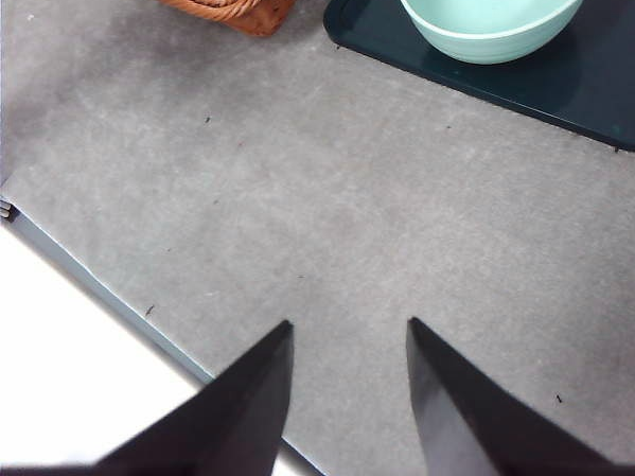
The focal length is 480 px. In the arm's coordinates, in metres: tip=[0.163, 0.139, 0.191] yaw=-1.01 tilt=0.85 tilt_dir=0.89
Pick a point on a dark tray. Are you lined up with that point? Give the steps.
Dark tray: pixel (601, 83)
Spot straight below the gripper: (450, 392)
Offset right in the picture ≈ 0.109 m
Offset up in the picture ≈ 0.182 m
Picture right, in the arm's axes = (cos(yaw), sin(yaw)) = (cos(-1.01), sin(-1.01)) = (0.532, -0.847)
Picture up, in the arm's axes = (-sin(yaw), cos(yaw)) = (0.847, 0.532)
Move = offset right × picture right + offset up × picture up = 0.109 × (0.532, -0.847) + 0.182 × (0.847, 0.532) = (0.212, 0.005) m
Target = tip + move = (0.163, 0.139) + (0.212, 0.005) = (0.375, 0.144) m
Distance to move = √(0.212² + 0.005²) = 0.212 m
Lined up (within 0.02 m)? 0.212 ≥ 0.02, so no
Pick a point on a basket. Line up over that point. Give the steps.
Basket: pixel (252, 3)
Spot straight below the gripper: (450, 392)
Offset right in the picture ≈ -0.110 m
Offset up in the picture ≈ 0.259 m
Picture right, in the arm's axes = (cos(yaw), sin(yaw)) = (cos(-1.01), sin(-1.01)) = (0.532, -0.847)
Picture up, in the arm's axes = (-sin(yaw), cos(yaw)) = (0.847, 0.532)
Move = offset right × picture right + offset up × picture up = -0.110 × (0.532, -0.847) + 0.259 × (0.847, 0.532) = (0.161, 0.231) m
Target = tip + move = (0.163, 0.139) + (0.161, 0.231) = (0.324, 0.370) m
Distance to move = √(0.161² + 0.231²) = 0.282 m
Lined up before the move (within 0.02 m)? 0.282 ≥ 0.02, so no
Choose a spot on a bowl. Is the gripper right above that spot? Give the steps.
Bowl: pixel (483, 15)
Spot straight below the gripper: (450, 392)
Offset right in the picture ≈ 0.046 m
Offset up in the picture ≈ 0.255 m
Picture right, in the arm's axes = (cos(yaw), sin(yaw)) = (cos(-1.01), sin(-1.01)) = (0.532, -0.847)
Picture up, in the arm's axes = (-sin(yaw), cos(yaw)) = (0.847, 0.532)
Move = offset right × picture right + offset up × picture up = 0.046 × (0.532, -0.847) + 0.255 × (0.847, 0.532) = (0.240, 0.097) m
Target = tip + move = (0.163, 0.139) + (0.240, 0.097) = (0.403, 0.236) m
Distance to move = √(0.240² + 0.097²) = 0.259 m
Lined up (within 0.02 m)? 0.259 ≥ 0.02, so no
